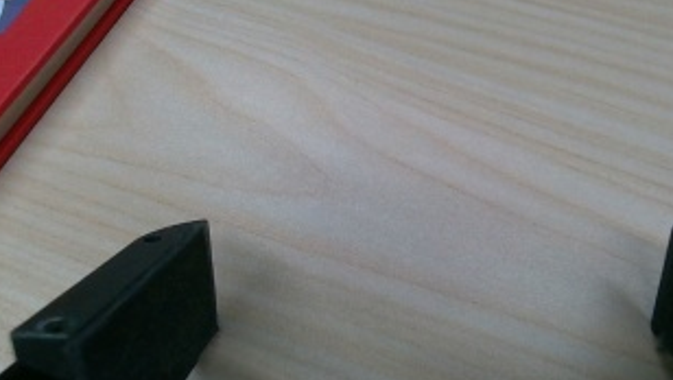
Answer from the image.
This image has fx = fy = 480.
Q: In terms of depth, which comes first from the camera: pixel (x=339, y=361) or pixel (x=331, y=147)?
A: Pixel (x=339, y=361)
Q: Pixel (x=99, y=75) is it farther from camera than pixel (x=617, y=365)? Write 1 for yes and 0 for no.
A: 1
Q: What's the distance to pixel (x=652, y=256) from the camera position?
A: Approximately 9.7 centimetres
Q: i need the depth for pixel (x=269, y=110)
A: Approximately 12.6 centimetres
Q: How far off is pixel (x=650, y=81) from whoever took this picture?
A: Approximately 12.0 centimetres
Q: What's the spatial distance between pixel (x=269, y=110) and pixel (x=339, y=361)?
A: Approximately 6.6 centimetres
